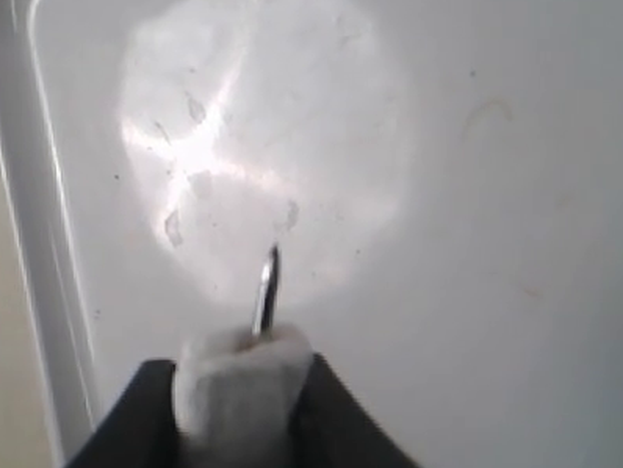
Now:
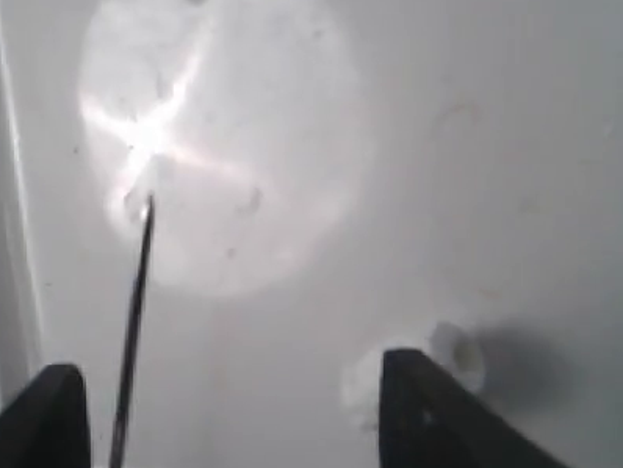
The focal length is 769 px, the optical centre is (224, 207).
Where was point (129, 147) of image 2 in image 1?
[166, 171]
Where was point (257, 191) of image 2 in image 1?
[294, 207]
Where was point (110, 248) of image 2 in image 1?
[156, 271]
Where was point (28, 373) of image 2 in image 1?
[84, 402]
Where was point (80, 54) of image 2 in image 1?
[115, 80]
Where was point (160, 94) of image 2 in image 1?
[193, 116]
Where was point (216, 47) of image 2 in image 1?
[247, 62]
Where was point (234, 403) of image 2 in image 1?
hidden
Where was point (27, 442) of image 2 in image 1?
on the gripper
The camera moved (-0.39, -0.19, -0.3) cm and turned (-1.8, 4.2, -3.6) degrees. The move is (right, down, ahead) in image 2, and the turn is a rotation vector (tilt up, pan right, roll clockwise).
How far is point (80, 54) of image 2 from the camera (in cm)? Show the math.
Match in image 1: (115, 80)
Lens distortion: small
Without the rotation = (115, 80) rotated by (1.8, -4.2, 3.6) degrees = (65, 45)
Shift in x = 65 - 80 = -15 px
Pixels from centre = 65 - 224 = -159 px
Depth = (focal length * move right - pixels from centre * move ahead) / shift = (769 * (-0.39) - (-159) * (-0.3)) / (-15) = (-299.91 - 47.7) / (-15) = -347.61 / (-15) = 23.2 cm
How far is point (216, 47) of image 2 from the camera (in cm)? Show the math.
Match in image 1: (247, 62)
Lens distortion: small
Without the rotation = (247, 62) rotated by (1.8, -4.2, 3.6) degrees = (200, 37)
Shift in x = 200 - 216 = -16 px
Pixels from centre = 200 - 224 = -24 px
Depth = (focal length * move right - pixels from centre * move ahead) / shift = (769 * (-0.39) - (-24) * (-0.3)) / (-16) = (-299.91 - 7.2) / (-16) = -307.11 / (-16) = 19.2 cm
